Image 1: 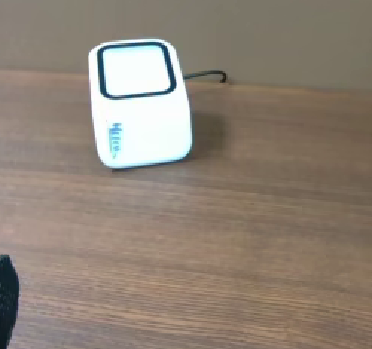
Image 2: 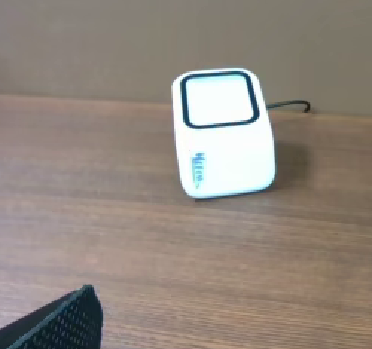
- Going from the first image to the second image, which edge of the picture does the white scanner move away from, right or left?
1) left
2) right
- 1
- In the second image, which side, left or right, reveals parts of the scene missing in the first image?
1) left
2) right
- 1
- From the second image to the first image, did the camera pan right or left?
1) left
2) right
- 2
